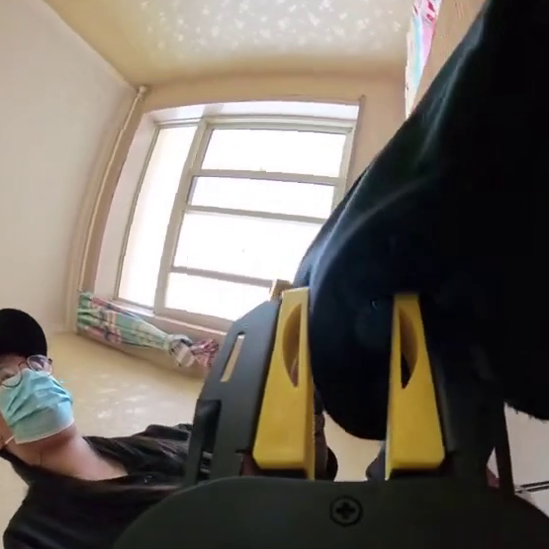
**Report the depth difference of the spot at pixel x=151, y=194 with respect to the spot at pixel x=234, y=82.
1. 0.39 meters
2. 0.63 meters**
1. 0.39 meters

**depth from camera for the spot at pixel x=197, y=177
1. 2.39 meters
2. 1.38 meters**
1. 2.39 meters

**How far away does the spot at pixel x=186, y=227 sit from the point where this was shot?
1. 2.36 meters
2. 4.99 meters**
1. 2.36 meters

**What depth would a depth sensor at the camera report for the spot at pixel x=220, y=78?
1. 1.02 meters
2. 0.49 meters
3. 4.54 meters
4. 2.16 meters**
4. 2.16 meters

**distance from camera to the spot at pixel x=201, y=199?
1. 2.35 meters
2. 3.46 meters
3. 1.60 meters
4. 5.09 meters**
1. 2.35 meters

